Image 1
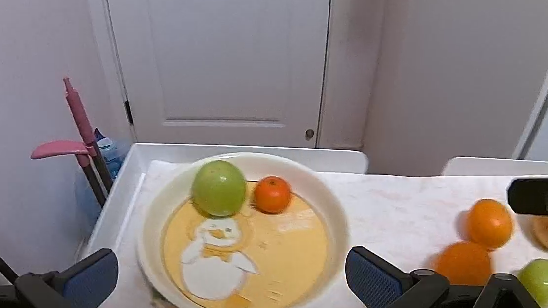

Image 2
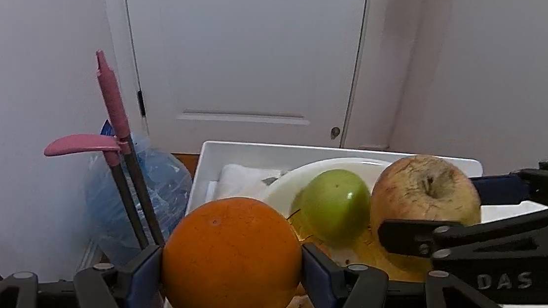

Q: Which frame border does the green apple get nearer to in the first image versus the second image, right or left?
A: left
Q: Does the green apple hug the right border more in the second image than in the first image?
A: yes
